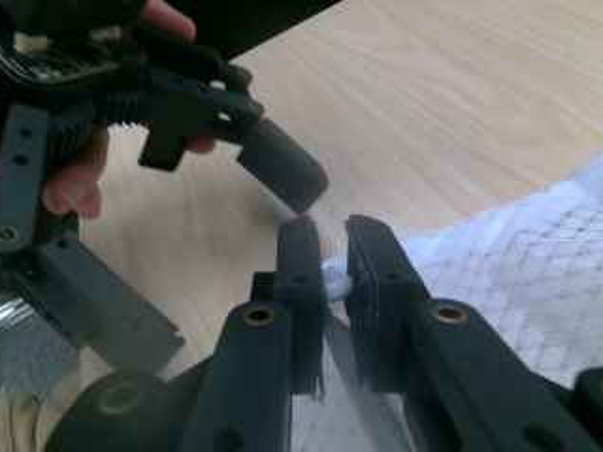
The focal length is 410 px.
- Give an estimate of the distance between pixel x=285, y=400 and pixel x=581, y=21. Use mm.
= 278
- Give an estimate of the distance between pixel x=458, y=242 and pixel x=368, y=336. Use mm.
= 107
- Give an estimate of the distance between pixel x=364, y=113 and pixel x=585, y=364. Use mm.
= 173
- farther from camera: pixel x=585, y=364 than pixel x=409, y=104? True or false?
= false
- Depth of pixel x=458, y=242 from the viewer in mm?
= 169
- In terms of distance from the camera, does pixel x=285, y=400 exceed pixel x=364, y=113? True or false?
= false
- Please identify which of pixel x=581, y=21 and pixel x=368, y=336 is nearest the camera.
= pixel x=368, y=336
